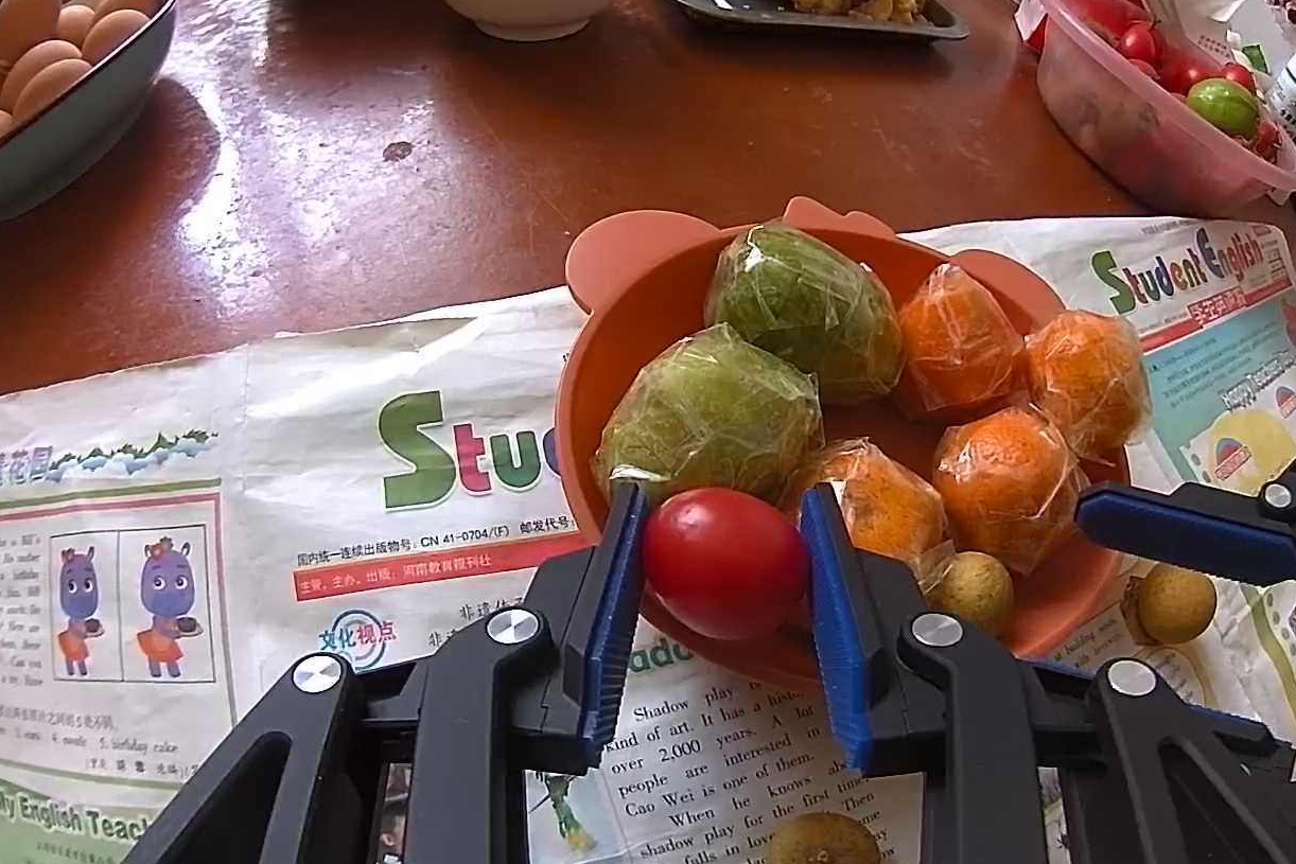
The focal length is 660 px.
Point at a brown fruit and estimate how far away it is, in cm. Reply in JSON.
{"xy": [825, 858], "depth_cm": 9.9}
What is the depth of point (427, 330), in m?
0.171
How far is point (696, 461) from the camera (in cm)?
12.6
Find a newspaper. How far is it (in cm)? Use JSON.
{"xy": [353, 523], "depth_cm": 13.7}
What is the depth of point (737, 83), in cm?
29.3
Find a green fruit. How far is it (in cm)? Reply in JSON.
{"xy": [1220, 101], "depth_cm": 27.1}
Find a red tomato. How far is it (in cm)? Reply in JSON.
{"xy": [724, 561], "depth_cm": 10.5}
